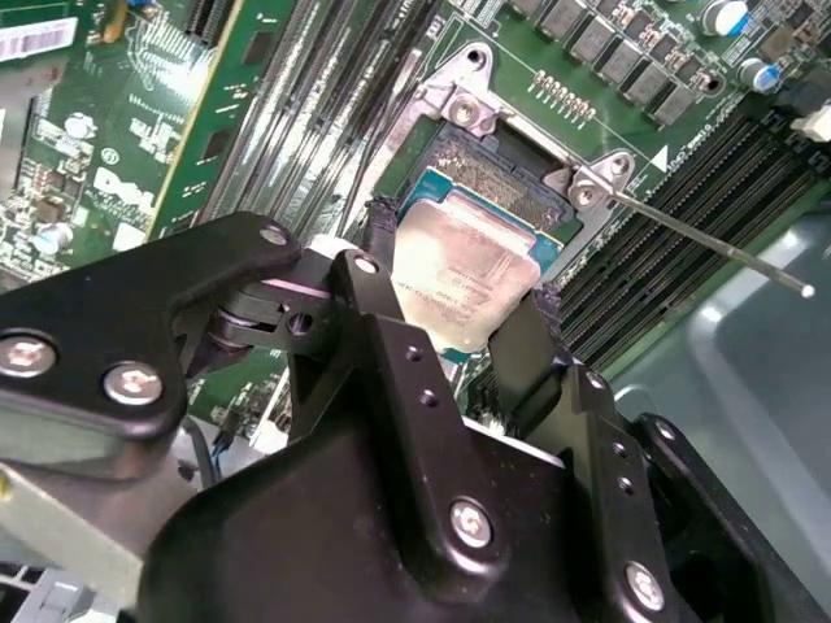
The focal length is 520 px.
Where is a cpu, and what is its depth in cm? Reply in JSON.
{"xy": [470, 260], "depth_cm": 14.3}
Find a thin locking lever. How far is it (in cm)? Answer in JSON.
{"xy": [710, 243], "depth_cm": 12.2}
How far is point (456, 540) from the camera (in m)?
0.058
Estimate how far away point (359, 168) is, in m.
0.163
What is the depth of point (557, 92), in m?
0.149
